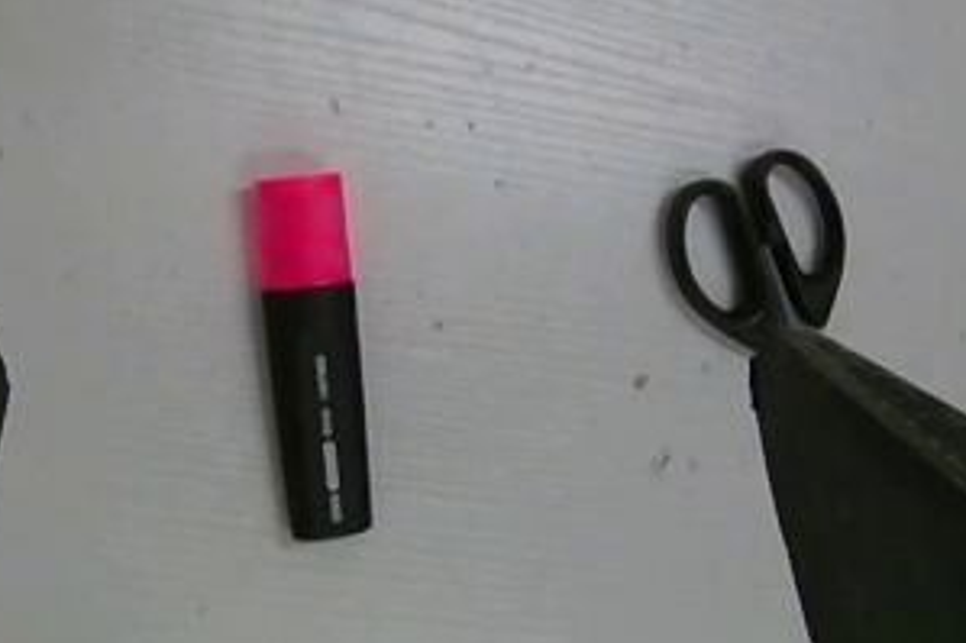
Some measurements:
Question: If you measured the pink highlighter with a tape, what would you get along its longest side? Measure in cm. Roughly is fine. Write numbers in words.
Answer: Ten centimetres.

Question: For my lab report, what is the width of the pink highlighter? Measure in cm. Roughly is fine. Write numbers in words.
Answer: Three centimetres.

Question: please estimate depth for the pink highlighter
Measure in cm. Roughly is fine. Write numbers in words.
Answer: Thirty-six centimetres.

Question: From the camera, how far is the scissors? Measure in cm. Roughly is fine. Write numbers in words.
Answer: Forty-two centimetres.

